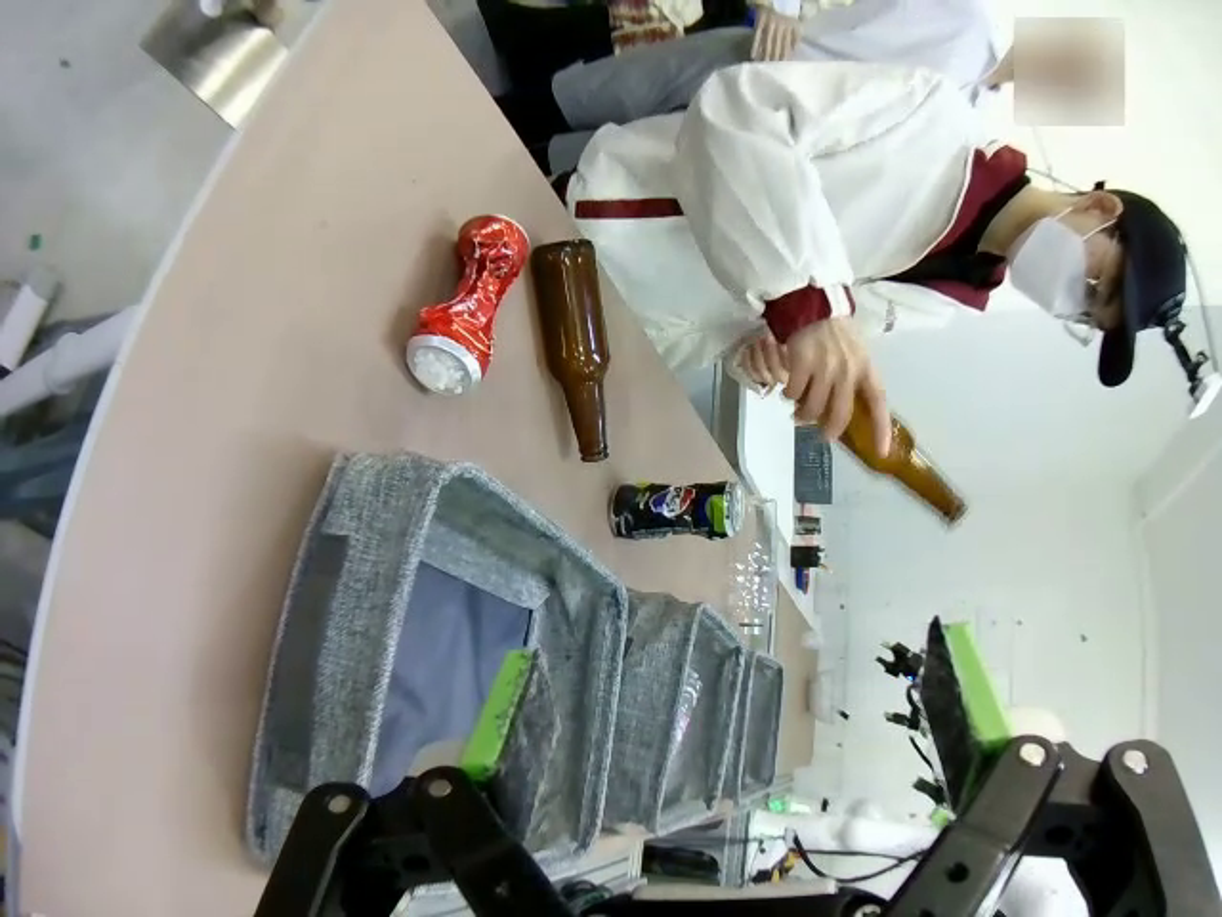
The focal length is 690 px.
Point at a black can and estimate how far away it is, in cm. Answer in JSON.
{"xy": [646, 511], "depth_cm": 69.6}
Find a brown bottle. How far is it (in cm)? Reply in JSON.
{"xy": [562, 266], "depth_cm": 55.8}
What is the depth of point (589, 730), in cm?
51.9
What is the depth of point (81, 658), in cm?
21.8
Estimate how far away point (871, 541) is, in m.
3.58
